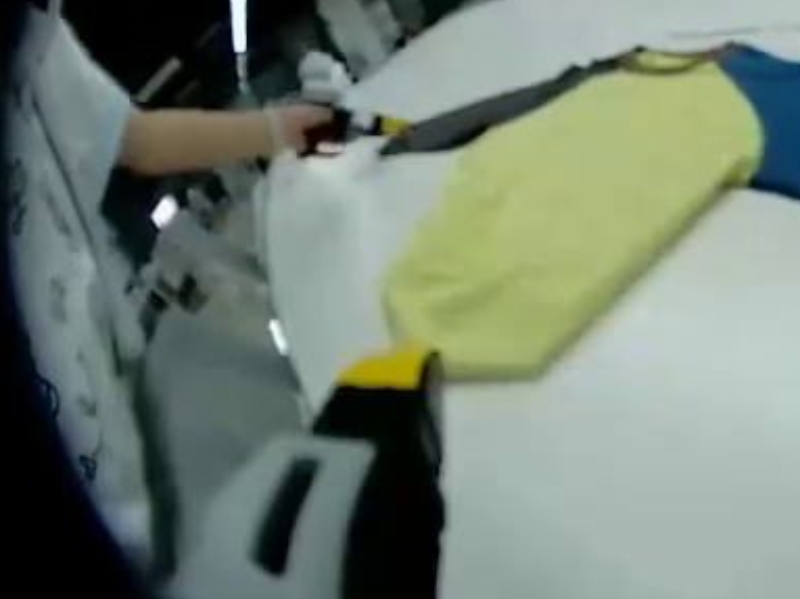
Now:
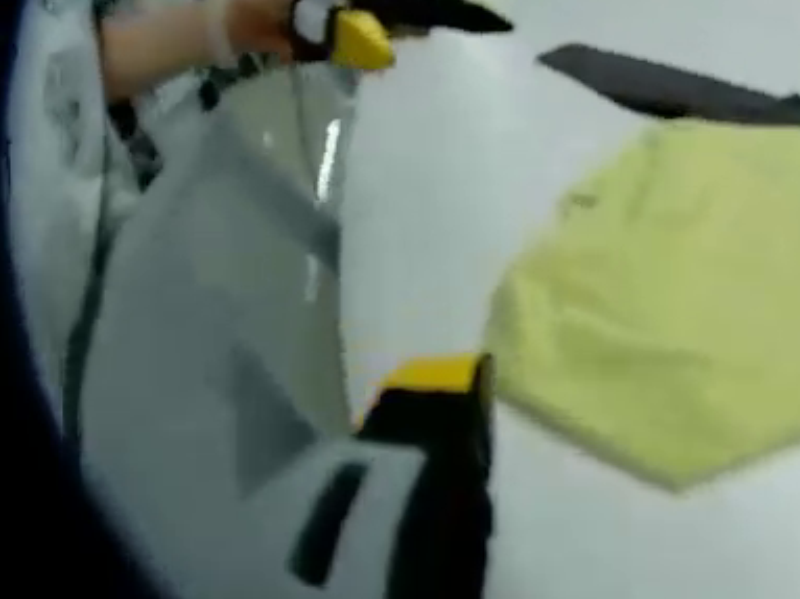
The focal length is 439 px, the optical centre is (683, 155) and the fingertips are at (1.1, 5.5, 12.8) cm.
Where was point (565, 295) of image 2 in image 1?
[427, 284]
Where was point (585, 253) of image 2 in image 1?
[434, 253]
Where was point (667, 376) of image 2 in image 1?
[511, 298]
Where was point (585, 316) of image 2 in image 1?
[443, 290]
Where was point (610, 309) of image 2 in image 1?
[459, 278]
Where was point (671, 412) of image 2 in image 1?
[520, 319]
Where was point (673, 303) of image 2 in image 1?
[501, 251]
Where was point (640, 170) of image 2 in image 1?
[461, 183]
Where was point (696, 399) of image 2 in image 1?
[531, 301]
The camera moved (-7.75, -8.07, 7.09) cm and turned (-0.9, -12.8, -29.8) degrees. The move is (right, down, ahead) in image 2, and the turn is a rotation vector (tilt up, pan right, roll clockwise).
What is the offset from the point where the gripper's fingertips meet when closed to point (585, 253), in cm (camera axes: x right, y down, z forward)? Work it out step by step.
Same point in image 1: (434, 253)
Lens distortion: too large to triangulate
Depth by eye ~ 25.6 cm
Right of the camera ~ -5.9 cm
Down from the camera ~ 6.0 cm
Offset = (right, down, depth) - fingertips = (-5.9, 6.0, 25.6) - (1.1, 5.5, 12.8) = (-7.0, 0.5, 12.8) cm
Would closing now pinch that exact spot? no
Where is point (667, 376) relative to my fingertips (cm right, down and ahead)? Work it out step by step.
Same point in image 1: (511, 298)
Lens distortion: too large to triangulate
Depth by eye ~ 20.5 cm
Right of the camera ~ -0.8 cm
Down from the camera ~ 11.4 cm
Offset = (right, down, depth) - fingertips = (-0.8, 11.4, 20.5) - (1.1, 5.5, 12.8) = (-1.9, 5.9, 7.7) cm
Would closing now pinch that exact spot? no
